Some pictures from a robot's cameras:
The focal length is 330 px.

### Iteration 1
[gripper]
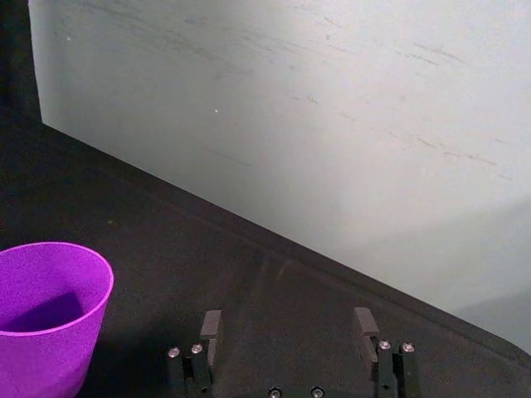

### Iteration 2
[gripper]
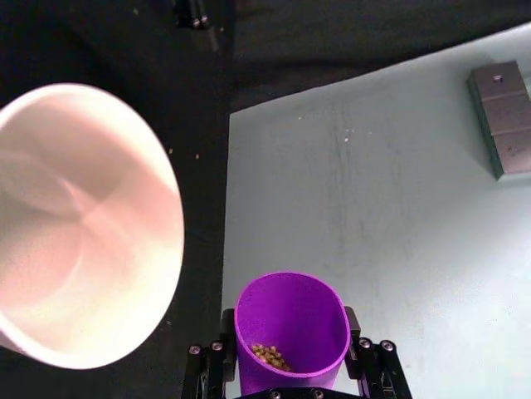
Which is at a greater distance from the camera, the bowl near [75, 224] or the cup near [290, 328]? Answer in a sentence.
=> Comparing the bowl near [75, 224] with the cup near [290, 328], the object at greater depth is the bowl.
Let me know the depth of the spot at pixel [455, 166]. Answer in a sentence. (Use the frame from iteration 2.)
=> The range from the camera to the spot at pixel [455, 166] is 70 centimeters.
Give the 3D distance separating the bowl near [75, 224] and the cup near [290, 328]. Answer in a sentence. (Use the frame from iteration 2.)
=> The bowl near [75, 224] and the cup near [290, 328] sit about 16 centimeters from each other.
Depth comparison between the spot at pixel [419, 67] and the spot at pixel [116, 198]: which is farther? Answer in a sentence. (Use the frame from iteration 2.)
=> Of the spot at pixel [419, 67] and the spot at pixel [116, 198], the camera is farther from the spot at pixel [419, 67].
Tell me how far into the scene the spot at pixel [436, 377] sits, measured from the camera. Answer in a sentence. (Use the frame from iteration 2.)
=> Along the camera's viewing axis, the spot at pixel [436, 377] is 58 centimeters out.
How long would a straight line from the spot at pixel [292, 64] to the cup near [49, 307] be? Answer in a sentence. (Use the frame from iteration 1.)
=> Taking depth into account, the spot at pixel [292, 64] and the cup near [49, 307] are 57 centimeters apart.
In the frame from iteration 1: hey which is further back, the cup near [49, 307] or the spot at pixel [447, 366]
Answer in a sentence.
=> Of the pair the cup near [49, 307] and the spot at pixel [447, 366], the one farther out is the spot at pixel [447, 366].
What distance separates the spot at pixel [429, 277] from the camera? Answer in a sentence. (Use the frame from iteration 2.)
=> The spot at pixel [429, 277] is at a depth of 64 centimeters.
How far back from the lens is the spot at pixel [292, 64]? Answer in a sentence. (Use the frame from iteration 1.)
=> The depth of the spot at pixel [292, 64] is 63 centimeters.
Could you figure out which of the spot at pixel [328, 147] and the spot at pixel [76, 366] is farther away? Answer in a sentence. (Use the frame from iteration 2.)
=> Checking the spot at pixel [328, 147] against the spot at pixel [76, 366], the farther from the camera turns out to be the spot at pixel [328, 147].
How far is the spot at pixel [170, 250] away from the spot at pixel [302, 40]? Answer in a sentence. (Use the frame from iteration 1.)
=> Going straight from the spot at pixel [170, 250] to the spot at pixel [302, 40] covers 48 centimeters.
